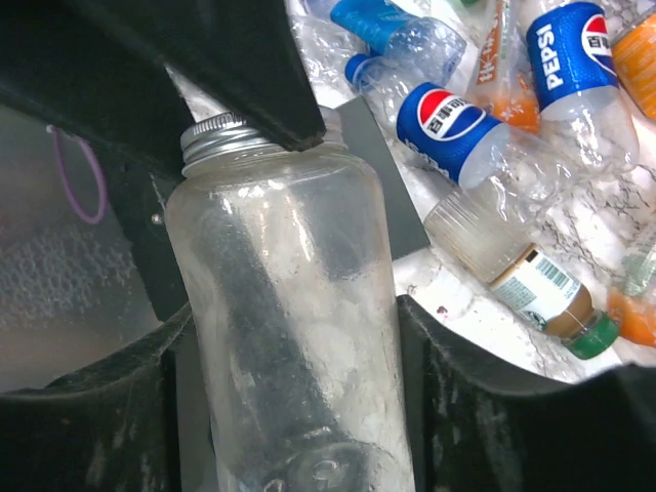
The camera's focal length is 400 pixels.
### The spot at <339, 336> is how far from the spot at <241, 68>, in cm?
~7.0 cm.

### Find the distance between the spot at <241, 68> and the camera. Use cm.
~8.4 cm.

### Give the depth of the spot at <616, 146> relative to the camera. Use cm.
~30.0 cm.

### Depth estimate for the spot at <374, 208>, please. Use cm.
~12.3 cm.

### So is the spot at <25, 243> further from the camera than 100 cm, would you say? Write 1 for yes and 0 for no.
0

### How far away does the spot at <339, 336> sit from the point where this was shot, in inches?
~4.3 in.

